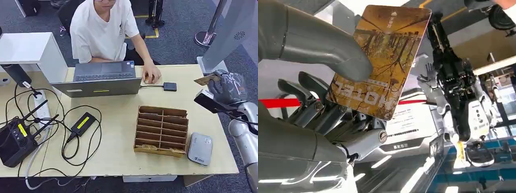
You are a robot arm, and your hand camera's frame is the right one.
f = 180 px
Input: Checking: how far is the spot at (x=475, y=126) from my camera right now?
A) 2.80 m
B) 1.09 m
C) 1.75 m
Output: C
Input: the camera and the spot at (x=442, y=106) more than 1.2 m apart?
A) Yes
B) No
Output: A
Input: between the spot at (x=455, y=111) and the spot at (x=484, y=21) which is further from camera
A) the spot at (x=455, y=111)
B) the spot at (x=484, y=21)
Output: B
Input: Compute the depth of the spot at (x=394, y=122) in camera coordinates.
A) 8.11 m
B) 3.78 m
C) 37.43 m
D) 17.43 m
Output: A
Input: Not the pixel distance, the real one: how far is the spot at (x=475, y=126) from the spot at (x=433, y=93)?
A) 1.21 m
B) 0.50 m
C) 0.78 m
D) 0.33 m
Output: B
